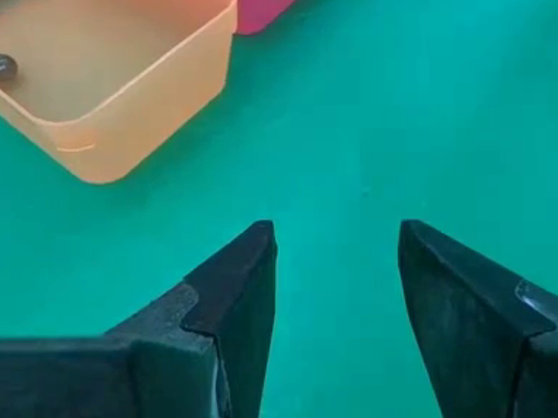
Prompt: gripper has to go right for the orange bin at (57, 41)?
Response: no

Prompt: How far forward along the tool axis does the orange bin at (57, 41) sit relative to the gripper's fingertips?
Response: 230 millimeters more.

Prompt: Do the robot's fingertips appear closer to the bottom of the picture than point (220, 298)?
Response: No.

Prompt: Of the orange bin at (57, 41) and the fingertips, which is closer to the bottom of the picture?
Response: The fingertips are closer to the bottom edge than the orange bin at (57, 41).

